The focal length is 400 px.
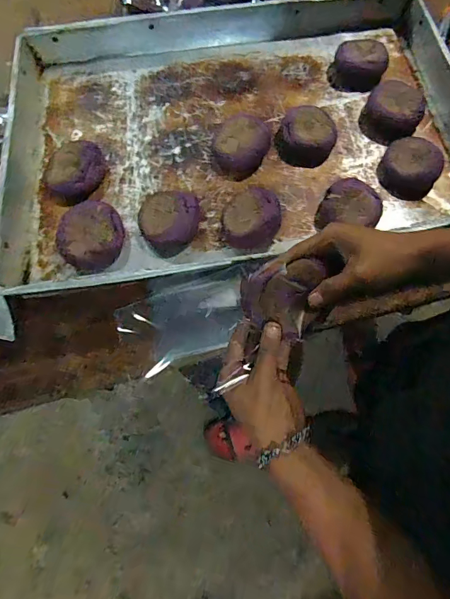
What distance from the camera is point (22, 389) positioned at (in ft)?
1.747

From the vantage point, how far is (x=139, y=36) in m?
0.558

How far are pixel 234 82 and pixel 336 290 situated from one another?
0.401 metres

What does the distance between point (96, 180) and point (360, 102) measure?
16.08 inches

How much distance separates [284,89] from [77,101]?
318mm

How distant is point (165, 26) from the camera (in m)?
0.551

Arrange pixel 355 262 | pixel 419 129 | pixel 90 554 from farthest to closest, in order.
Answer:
pixel 90 554 → pixel 419 129 → pixel 355 262

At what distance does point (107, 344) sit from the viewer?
1.767 feet

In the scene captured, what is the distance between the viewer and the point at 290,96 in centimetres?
56.0

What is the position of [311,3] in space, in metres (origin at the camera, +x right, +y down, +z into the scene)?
(0.135, -0.468, 0.533)

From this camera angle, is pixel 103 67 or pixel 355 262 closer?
pixel 355 262

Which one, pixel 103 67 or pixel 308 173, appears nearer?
pixel 308 173

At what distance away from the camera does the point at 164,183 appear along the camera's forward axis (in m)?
0.538

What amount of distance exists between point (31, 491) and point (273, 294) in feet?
4.063

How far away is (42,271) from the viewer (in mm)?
518

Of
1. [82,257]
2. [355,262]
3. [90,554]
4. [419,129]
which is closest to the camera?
[355,262]

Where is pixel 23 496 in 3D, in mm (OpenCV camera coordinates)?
(-560, 525, 1304)

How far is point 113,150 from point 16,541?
46.99 inches

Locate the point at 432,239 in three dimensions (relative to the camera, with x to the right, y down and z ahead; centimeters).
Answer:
(19.3, -5.8, 34.8)

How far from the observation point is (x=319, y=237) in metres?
0.365

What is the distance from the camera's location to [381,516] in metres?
0.362

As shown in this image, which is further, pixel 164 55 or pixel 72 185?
pixel 164 55

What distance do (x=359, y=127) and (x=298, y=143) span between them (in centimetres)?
10.9
